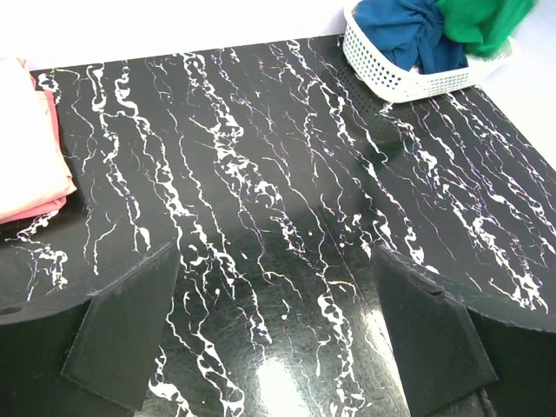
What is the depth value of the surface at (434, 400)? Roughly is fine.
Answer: 9 cm.
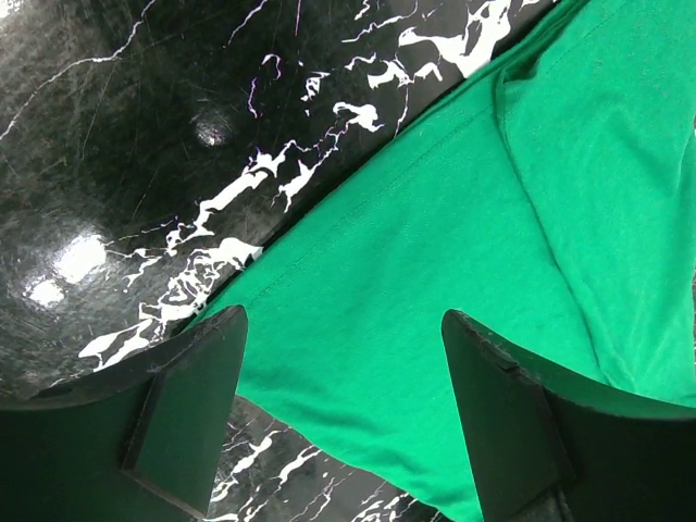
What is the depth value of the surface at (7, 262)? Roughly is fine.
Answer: 14 cm.
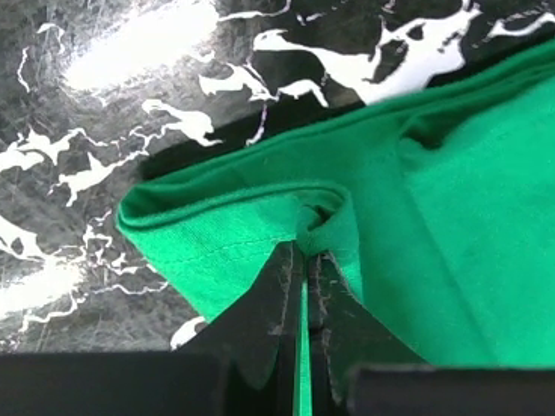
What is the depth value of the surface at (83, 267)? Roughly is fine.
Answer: 21 cm.
